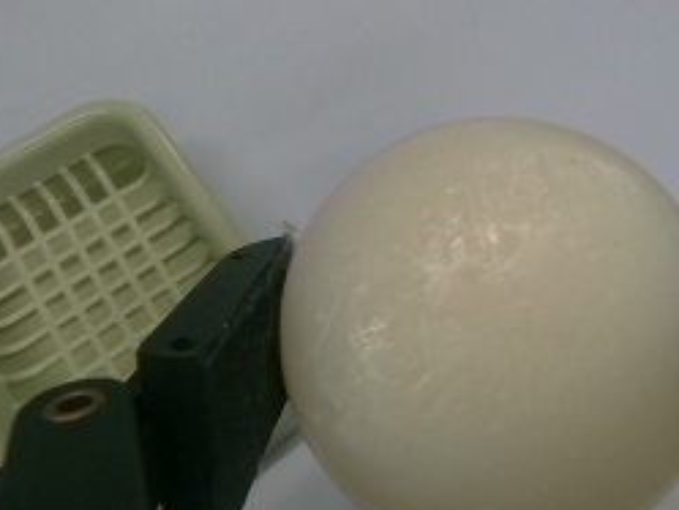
Query: Point to the ball, then give the depth in cm. Write 'can't see it' for anything that's not in the picture.
Result: [503, 334], 7.1 cm
Query: How far apart are pixel [350, 279] and the worktop near [614, 36] in real space, point to point in cm? Write 'can't see it' for anything that's not in the picture.
Result: 20.8 cm
